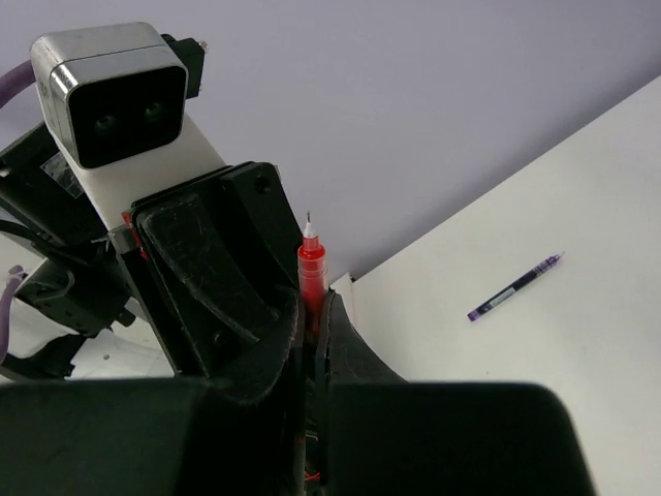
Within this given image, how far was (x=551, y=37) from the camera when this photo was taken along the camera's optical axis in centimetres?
48.6

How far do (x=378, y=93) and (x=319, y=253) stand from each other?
0.444 meters

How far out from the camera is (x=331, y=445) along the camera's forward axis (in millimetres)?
31

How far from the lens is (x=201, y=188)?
16.5cm

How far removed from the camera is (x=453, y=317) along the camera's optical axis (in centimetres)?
48.3

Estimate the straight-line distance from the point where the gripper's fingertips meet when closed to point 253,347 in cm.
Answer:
5.5

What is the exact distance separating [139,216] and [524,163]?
0.566m

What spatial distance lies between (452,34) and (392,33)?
0.236 feet

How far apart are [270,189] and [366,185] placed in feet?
1.449

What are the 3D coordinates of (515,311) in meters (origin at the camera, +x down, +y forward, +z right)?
(0.064, 0.430, 0.194)

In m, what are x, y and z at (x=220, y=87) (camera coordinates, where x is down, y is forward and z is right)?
(-0.208, 0.516, -0.142)

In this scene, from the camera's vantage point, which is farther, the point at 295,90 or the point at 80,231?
the point at 295,90

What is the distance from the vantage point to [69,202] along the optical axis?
0.207m

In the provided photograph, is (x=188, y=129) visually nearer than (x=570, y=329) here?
Yes

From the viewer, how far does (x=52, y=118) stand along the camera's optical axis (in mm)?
146

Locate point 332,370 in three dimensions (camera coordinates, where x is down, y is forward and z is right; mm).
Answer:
(23, 80, 0)

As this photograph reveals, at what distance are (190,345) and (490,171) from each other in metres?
0.537

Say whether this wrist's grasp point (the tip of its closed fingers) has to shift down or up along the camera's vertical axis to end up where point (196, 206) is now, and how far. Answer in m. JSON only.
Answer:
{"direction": "up", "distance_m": 0.037}

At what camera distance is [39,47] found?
0.131 metres

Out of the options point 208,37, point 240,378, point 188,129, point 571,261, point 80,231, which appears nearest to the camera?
point 240,378

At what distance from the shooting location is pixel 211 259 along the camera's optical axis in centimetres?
15.6

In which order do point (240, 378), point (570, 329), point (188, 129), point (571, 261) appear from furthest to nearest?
1. point (571, 261)
2. point (570, 329)
3. point (188, 129)
4. point (240, 378)

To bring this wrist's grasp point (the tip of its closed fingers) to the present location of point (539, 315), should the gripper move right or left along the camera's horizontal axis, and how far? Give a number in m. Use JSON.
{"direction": "right", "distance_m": 0.213}

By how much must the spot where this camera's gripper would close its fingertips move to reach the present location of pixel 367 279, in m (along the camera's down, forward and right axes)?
(0.027, 0.510, 0.061)

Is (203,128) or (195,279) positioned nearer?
(195,279)

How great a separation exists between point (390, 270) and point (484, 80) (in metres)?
0.291

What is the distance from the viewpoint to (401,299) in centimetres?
56.9
